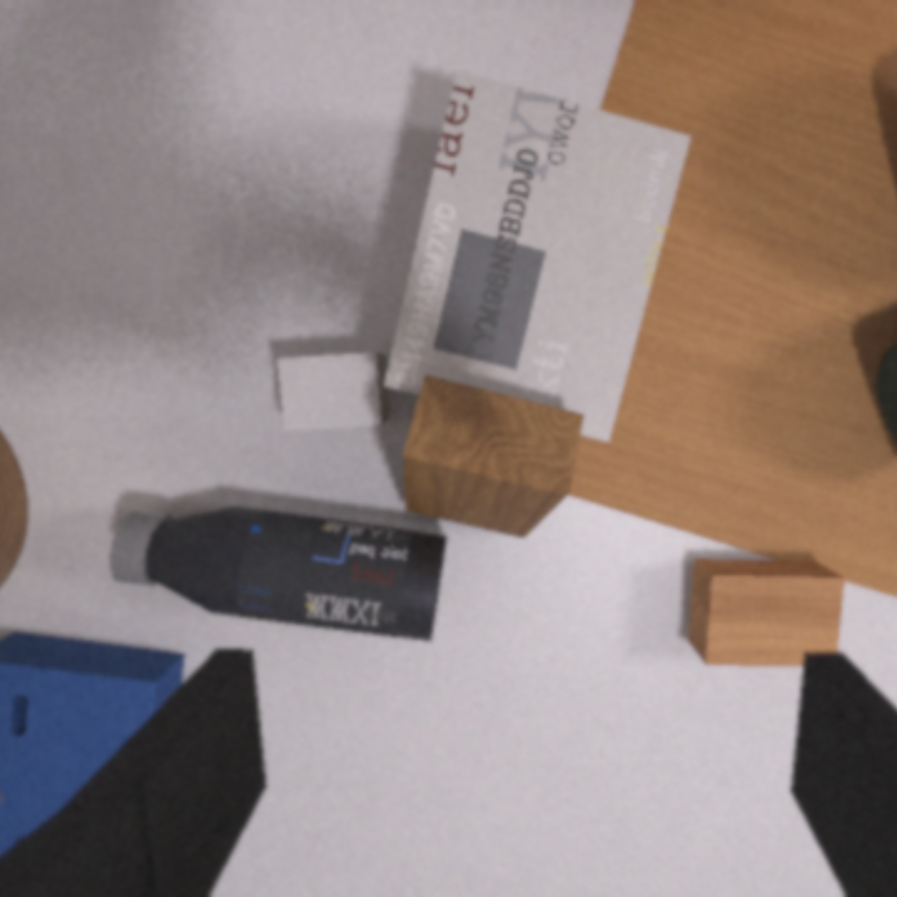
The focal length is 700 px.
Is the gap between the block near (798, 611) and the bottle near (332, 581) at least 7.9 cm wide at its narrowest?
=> yes
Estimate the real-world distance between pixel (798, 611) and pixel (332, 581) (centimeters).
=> around 19.8 cm
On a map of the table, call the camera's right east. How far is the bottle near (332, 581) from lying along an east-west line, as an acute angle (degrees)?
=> around 8°
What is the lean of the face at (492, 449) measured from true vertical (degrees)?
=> around 66°
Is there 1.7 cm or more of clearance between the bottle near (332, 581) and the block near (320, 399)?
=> yes
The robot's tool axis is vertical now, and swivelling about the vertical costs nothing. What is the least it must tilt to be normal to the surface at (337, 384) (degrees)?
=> around 0°
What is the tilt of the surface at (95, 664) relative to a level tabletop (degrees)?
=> around 88°
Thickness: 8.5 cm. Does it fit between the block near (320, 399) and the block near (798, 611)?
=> yes
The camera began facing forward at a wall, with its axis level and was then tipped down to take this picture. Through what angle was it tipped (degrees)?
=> around 83°
